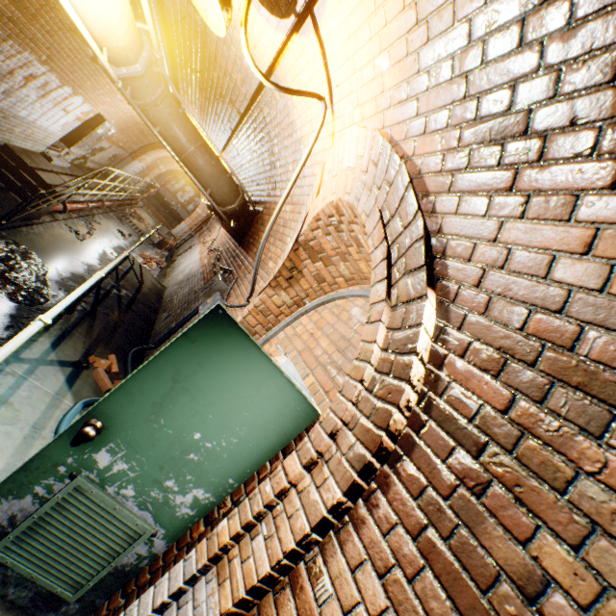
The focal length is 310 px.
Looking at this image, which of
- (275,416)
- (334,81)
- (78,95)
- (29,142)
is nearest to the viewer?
(275,416)

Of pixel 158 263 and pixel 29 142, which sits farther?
pixel 158 263

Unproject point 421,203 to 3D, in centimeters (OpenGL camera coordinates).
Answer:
(58, 54, -159)

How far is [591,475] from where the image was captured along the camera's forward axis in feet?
2.65

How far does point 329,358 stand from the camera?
2494mm

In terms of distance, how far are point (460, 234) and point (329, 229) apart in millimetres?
1442

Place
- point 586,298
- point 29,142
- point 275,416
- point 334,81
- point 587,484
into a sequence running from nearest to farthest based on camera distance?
point 587,484
point 586,298
point 275,416
point 334,81
point 29,142

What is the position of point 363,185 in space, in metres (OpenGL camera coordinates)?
(0.34, 0.76, -1.91)

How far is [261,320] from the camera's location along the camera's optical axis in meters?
3.36

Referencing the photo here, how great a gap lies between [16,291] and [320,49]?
6006 millimetres

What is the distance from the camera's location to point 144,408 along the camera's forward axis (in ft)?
5.91

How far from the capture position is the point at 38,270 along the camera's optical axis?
620 cm

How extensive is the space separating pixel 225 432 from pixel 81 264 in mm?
8448

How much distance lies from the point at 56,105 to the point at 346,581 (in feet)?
32.0

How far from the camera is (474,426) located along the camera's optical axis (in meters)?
1.11

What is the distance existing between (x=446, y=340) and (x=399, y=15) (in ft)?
5.21

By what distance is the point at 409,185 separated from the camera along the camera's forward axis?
5.13 ft

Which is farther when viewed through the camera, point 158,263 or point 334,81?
point 158,263

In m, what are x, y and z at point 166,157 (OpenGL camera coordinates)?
(-9.13, 9.75, -19.94)

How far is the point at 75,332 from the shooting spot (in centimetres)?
417

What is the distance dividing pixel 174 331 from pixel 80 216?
8150 millimetres

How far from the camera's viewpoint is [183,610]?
1.42 meters

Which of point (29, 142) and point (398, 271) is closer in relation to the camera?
point (398, 271)
